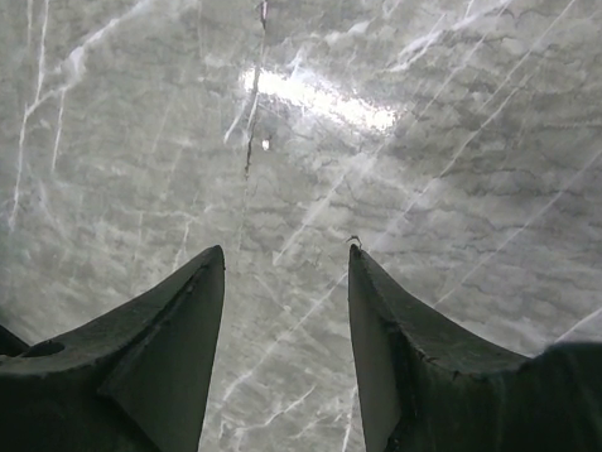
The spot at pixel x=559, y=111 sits 156 millimeters from the camera.
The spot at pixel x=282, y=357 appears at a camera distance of 268 millimeters.
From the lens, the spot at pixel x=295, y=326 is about 253 millimeters away.
